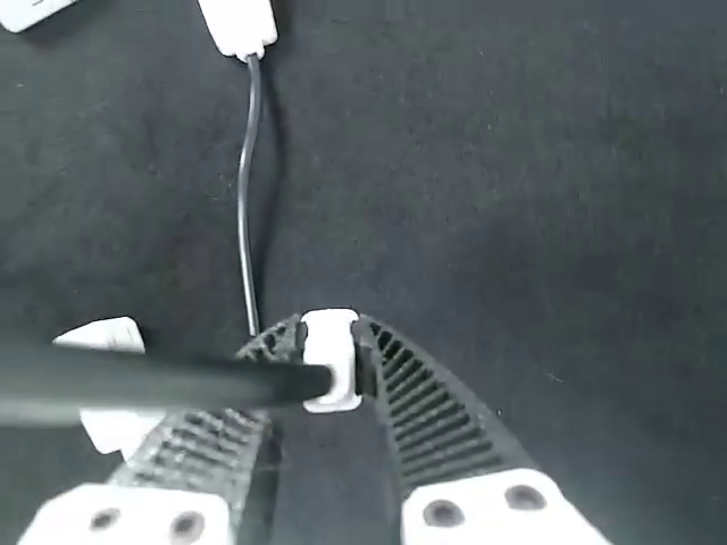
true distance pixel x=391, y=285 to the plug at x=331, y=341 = 11.0cm
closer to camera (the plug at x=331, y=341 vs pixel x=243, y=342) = the plug at x=331, y=341
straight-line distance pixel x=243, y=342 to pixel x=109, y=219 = 8.4cm
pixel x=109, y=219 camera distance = 23.6cm
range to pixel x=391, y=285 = 22.7cm
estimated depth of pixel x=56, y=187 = 24.0cm
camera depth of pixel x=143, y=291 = 23.0cm
